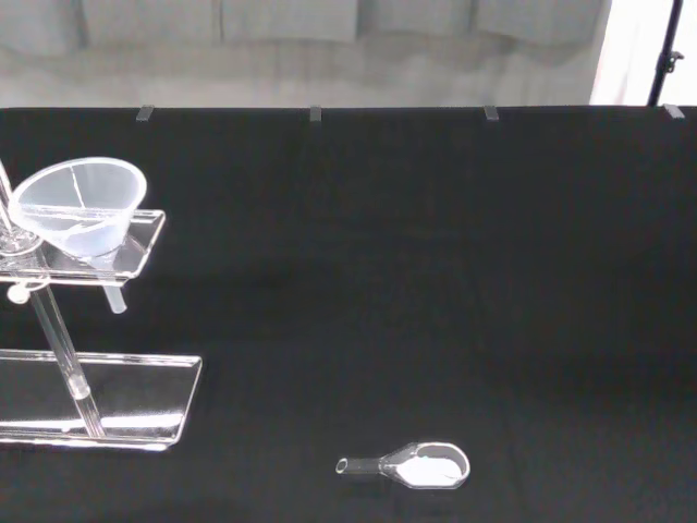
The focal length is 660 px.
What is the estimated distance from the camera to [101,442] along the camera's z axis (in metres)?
0.568

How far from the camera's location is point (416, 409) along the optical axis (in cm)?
59.8

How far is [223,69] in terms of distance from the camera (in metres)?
1.230

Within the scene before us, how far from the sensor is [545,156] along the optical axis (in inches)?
36.62

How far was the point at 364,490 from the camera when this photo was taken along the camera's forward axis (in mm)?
537

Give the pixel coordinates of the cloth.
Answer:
[420, 327]

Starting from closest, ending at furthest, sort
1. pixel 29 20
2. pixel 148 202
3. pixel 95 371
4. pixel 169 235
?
pixel 95 371 < pixel 169 235 < pixel 148 202 < pixel 29 20

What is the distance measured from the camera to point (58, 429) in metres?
0.578

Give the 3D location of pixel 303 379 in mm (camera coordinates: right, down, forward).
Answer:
(-45, 110, 623)

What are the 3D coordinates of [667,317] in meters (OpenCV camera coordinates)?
(0.324, 0.056, 0.691)

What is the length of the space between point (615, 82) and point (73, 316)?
42.41 inches

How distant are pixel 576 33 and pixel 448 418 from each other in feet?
2.884

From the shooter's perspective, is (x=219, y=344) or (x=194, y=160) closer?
(x=219, y=344)

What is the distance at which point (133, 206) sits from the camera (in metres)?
0.448

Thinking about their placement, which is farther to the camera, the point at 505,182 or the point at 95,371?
the point at 505,182

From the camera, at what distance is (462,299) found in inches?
27.89

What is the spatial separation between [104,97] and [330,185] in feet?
2.050

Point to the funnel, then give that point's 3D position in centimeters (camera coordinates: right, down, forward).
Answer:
[80, 207], at (-19.8, -4.0, 48.9)

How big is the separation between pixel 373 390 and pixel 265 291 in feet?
0.573
